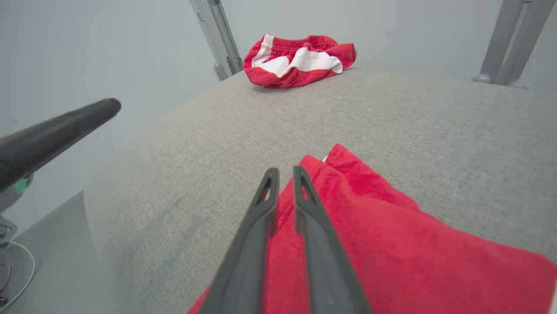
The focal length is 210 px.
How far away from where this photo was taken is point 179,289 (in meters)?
0.184

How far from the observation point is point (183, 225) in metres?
0.227

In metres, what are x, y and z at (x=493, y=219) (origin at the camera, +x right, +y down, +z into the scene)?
(0.153, 0.045, 0.147)

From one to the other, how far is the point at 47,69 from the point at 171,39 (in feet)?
1.433

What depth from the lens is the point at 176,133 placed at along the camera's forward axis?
37.0cm

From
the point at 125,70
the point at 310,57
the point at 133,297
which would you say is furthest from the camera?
the point at 125,70

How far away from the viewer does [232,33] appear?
40.67 inches

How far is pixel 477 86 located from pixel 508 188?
0.184 m

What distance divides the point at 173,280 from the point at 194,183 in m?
0.108

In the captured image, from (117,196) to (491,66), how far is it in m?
0.798

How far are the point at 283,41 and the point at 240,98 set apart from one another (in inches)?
4.93

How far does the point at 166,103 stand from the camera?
3.151ft

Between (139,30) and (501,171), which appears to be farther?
(139,30)

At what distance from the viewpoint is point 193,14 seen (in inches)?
35.58

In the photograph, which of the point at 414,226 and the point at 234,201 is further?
the point at 234,201

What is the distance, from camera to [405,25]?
1.794ft

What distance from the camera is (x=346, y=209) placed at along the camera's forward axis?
0.437ft

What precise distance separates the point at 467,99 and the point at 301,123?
20.2cm

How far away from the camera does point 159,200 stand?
0.266 meters

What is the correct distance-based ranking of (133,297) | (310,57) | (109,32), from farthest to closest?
(109,32)
(310,57)
(133,297)

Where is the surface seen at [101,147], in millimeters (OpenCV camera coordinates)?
(-718, -38, 852)

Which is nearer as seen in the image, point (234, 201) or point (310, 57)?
point (234, 201)

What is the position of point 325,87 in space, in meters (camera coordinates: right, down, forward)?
(0.077, -0.113, 0.350)
